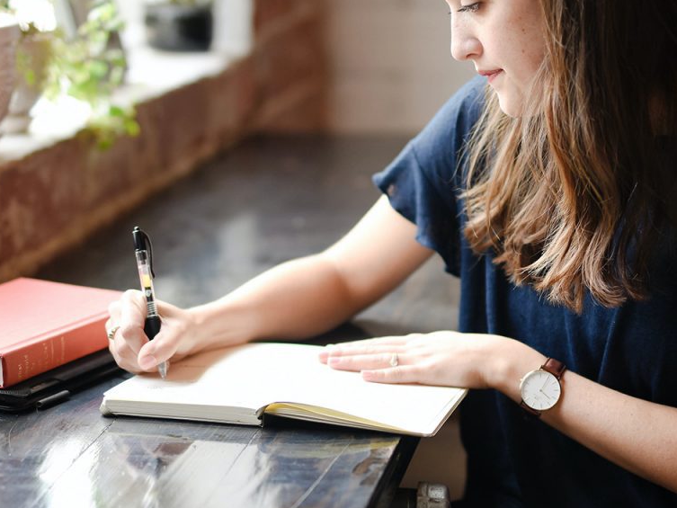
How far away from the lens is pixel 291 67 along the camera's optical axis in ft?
10.6

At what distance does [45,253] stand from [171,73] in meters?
0.86

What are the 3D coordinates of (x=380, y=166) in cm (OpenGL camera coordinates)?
(10, 21, -250)

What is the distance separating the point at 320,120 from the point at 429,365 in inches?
97.4

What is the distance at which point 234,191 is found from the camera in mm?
2246

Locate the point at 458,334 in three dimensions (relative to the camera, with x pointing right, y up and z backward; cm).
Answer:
(14, -9, -122)

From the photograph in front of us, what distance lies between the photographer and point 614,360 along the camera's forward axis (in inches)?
48.4

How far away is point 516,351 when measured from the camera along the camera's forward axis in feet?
3.95

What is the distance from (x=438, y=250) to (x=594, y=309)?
244mm

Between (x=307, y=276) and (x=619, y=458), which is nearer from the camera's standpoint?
(x=619, y=458)

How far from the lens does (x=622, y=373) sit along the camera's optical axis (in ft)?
4.05

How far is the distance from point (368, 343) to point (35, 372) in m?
0.38

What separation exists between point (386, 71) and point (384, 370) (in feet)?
7.86

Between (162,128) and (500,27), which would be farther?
(162,128)

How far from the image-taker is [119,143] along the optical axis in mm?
2091

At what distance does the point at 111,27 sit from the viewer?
1.97 metres

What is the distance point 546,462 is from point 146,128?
1.23 m

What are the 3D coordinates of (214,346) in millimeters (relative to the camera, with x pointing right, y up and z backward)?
(-151, -113, -1280)

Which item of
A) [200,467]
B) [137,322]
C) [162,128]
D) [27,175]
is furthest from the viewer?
[162,128]

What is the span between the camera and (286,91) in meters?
3.22

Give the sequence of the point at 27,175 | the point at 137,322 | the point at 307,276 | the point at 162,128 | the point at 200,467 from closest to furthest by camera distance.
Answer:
the point at 200,467
the point at 137,322
the point at 307,276
the point at 27,175
the point at 162,128

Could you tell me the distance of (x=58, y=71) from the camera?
184 cm
